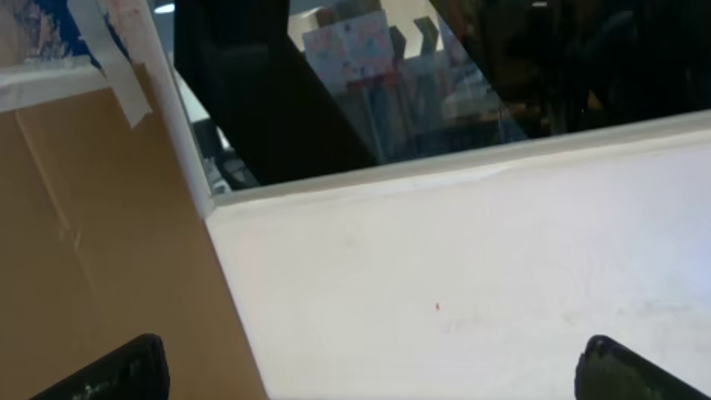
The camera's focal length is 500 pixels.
am i right that point [687, 292] is further from camera than point [654, 371]
Write 1 for yes and 0 for no.

1

am i right that point [424, 114] is further from camera than point [646, 34]
Write 1 for yes and 0 for no.

1

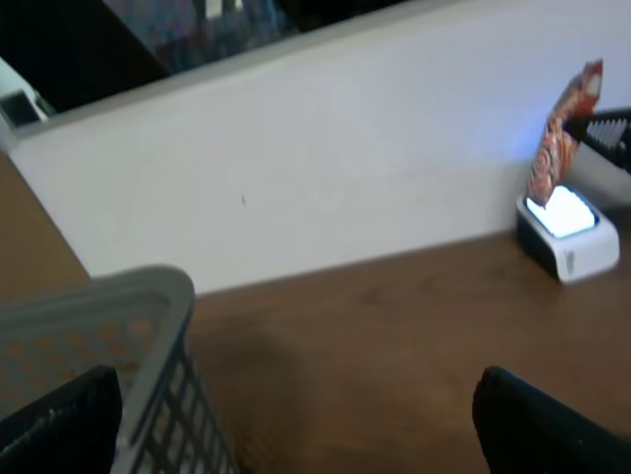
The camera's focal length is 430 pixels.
am i right that point [166, 245] is further from camera than point [552, 436]
Write 1 for yes and 0 for no.

1

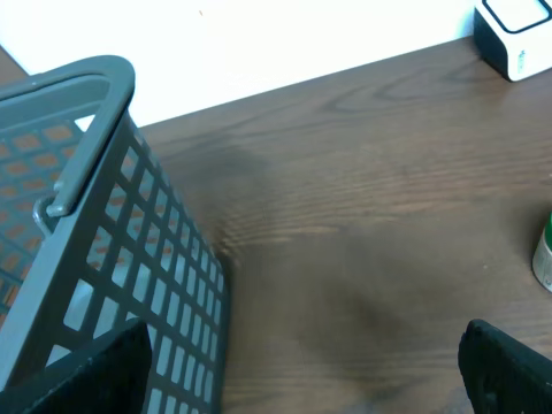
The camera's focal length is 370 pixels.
am i right that point [121, 303] is further from camera than point [156, 85]
Write 1 for yes and 0 for no.

0

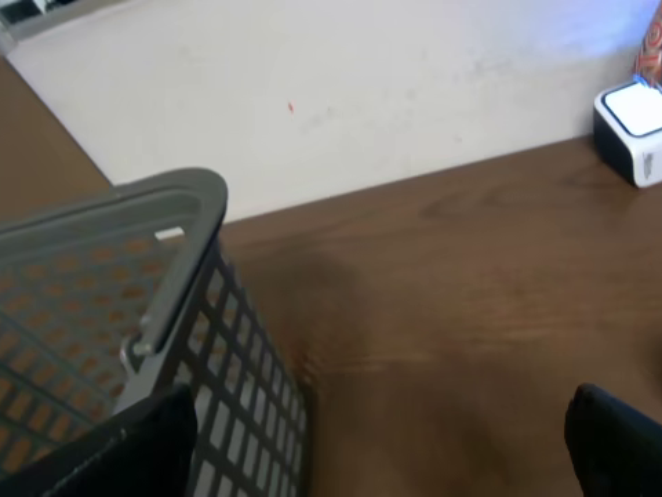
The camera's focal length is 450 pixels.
am i right that point [650, 383] is further from camera than point [97, 164]
Write 1 for yes and 0 for no.

0

